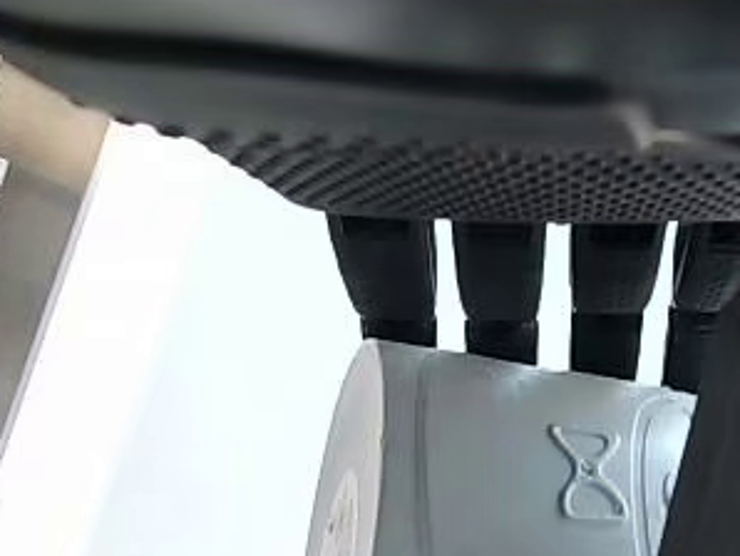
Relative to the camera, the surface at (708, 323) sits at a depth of 120 millimeters.
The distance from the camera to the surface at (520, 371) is 117 millimeters.
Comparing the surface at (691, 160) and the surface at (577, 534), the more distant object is the surface at (577, 534).
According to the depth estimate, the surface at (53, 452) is 715 millimeters from the camera.
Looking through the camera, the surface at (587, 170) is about 71 millimeters away.
